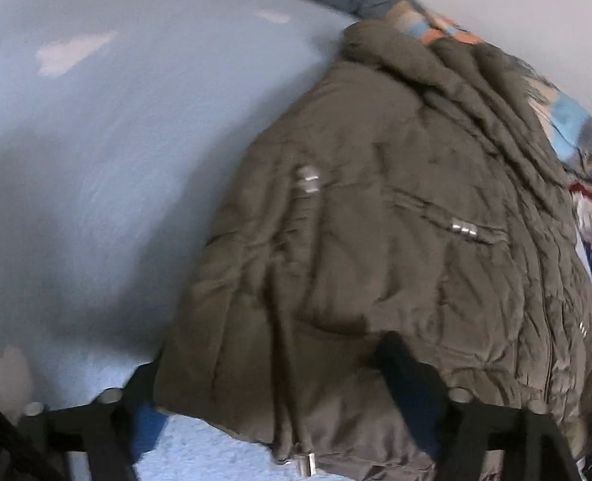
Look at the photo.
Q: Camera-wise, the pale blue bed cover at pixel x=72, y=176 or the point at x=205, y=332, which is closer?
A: The point at x=205, y=332
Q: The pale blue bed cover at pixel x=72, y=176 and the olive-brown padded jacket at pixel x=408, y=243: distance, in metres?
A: Roughly 0.196 metres
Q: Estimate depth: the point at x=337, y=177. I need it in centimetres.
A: Roughly 15.5 centimetres
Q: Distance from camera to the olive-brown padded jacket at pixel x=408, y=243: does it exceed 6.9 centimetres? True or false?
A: True
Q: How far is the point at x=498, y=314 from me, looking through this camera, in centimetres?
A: Roughly 15.7 centimetres
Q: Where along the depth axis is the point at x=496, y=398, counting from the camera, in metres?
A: Roughly 0.123 metres
